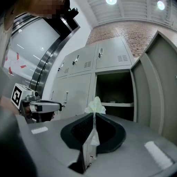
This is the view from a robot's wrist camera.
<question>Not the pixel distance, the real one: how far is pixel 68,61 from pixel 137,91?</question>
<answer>That's roughly 78.8cm.</answer>
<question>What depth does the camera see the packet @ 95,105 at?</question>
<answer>Estimated at 11.7cm.</answer>
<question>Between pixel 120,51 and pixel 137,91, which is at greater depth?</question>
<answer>Pixel 120,51, I'd say.</answer>
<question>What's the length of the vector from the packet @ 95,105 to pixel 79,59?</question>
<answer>I get 56.3cm.</answer>
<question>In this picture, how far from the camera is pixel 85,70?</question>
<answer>I'd say 43.0cm.</answer>
